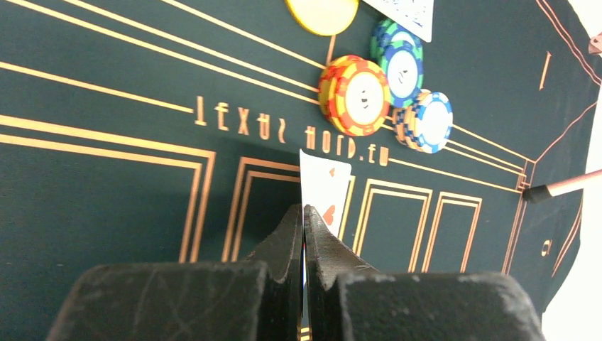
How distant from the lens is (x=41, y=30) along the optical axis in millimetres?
99

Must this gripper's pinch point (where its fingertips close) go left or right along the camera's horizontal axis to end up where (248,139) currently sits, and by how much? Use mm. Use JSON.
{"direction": "left", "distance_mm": 26}

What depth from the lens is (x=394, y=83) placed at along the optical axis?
184 millimetres

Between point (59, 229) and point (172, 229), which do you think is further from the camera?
point (172, 229)

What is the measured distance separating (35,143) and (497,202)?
0.376 m

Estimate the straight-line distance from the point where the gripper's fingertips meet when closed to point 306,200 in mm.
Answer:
14

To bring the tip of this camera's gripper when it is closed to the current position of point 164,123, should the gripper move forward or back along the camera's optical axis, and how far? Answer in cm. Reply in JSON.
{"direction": "back", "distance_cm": 2.3}

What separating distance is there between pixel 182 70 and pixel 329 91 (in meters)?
0.070

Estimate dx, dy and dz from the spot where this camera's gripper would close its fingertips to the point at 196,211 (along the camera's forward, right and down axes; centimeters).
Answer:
(-0.8, -4.8, -1.0)

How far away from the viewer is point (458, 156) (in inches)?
10.48

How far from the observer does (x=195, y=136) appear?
134 mm

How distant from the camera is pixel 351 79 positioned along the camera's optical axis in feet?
0.523

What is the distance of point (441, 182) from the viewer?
257 mm

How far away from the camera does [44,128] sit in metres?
0.104

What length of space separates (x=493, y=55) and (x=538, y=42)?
0.100 metres

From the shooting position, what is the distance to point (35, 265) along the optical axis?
0.109 meters

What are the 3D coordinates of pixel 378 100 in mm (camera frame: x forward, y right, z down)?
(173, 40, -42)

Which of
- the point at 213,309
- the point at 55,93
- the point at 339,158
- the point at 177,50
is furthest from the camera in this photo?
the point at 339,158

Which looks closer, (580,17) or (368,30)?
(368,30)

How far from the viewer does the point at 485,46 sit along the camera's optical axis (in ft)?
0.860

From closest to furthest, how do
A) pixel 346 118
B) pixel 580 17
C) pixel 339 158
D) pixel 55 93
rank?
pixel 55 93, pixel 346 118, pixel 339 158, pixel 580 17

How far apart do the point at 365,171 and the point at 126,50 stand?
144 millimetres

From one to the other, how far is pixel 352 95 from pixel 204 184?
8.7cm

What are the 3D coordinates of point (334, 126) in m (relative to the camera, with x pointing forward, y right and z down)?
(0.179, 0.016, -0.028)

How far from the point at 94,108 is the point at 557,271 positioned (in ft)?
2.175

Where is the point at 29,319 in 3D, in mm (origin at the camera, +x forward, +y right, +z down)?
(110, -100, 52)

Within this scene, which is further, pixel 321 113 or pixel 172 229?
pixel 321 113
